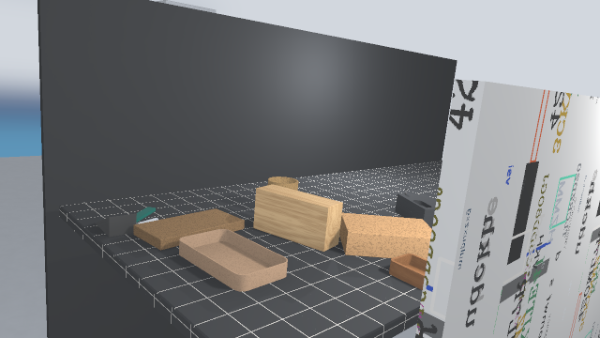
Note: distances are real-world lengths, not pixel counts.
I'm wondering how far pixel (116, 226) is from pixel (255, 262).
294 mm
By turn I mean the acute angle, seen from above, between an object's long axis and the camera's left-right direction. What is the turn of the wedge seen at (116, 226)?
49°
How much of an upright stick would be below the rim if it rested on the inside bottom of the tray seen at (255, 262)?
26 mm
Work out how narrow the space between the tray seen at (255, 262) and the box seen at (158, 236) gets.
24 mm
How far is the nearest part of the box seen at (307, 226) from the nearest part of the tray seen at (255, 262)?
105 mm
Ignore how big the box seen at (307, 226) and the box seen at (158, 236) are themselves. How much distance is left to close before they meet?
23 mm
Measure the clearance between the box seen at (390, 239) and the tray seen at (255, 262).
157 mm
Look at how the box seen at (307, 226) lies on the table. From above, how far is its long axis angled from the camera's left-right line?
35°
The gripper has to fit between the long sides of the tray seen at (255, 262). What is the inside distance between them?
107 mm
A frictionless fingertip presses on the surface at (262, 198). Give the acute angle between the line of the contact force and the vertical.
90°
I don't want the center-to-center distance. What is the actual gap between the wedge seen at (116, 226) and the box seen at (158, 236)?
8 mm
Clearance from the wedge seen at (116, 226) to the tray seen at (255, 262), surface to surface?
135 mm
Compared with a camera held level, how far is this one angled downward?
11°
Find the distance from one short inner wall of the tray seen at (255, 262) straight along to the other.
191 mm
